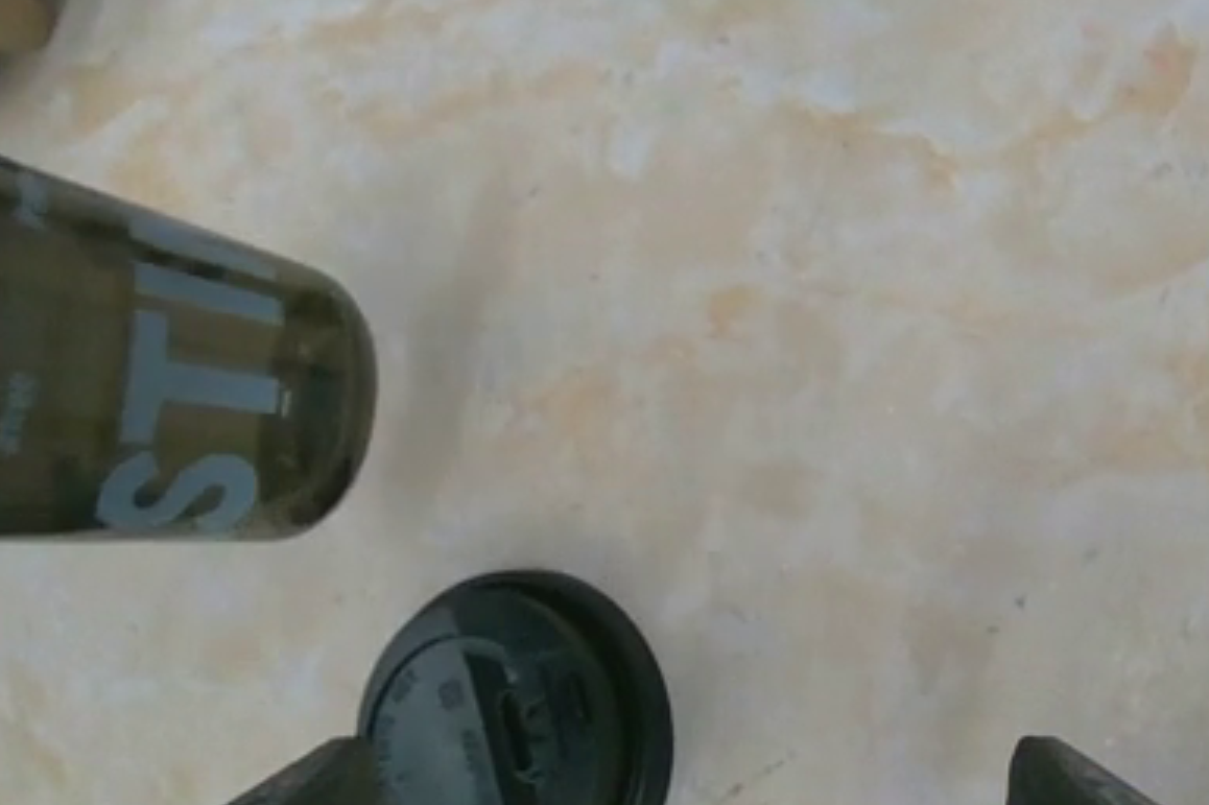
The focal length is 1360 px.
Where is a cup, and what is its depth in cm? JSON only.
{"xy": [126, 393], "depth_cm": 26.6}
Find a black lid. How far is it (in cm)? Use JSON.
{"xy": [512, 706], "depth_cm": 33.7}
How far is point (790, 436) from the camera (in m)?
0.33
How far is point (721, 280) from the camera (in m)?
0.34
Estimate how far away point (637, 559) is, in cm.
34.3
